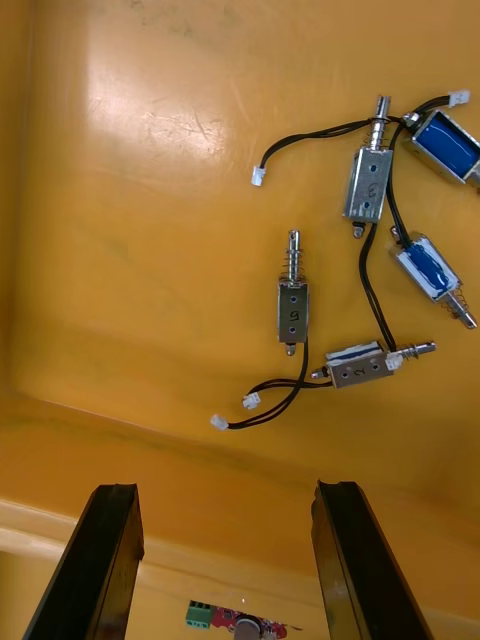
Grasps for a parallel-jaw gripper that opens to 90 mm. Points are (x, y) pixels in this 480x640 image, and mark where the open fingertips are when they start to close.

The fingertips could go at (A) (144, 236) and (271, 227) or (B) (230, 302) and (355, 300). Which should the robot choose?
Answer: B

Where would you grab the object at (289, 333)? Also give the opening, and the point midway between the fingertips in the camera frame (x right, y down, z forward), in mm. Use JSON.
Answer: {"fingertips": [[256, 283], [329, 284]], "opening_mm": 35, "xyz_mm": [30, -13, 192]}

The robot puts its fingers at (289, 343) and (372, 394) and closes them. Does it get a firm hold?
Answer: No

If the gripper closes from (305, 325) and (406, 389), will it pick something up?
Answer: No

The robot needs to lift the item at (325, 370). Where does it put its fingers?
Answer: [[330, 327], [346, 405]]

